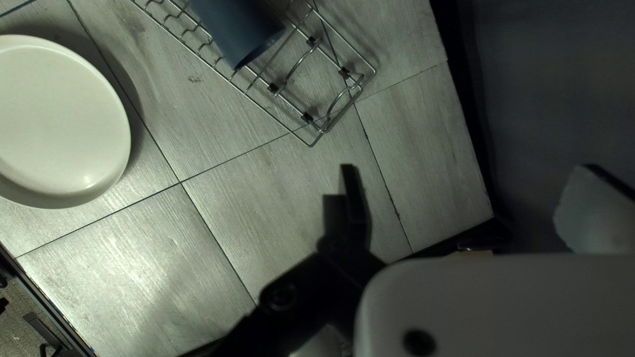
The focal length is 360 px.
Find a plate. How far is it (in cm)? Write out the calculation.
Position in the image: (64, 127)
Opposite edges: (65, 47), (65, 207)
Apparent size = 207 - 47 = 160 px
Actual size ~ 24.1 cm
Depth = focal length * actual size / apparent size = 360 * 24.1 / 160 = 54.2 cm
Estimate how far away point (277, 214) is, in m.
0.618
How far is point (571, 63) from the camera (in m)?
0.446
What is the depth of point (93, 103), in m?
0.526
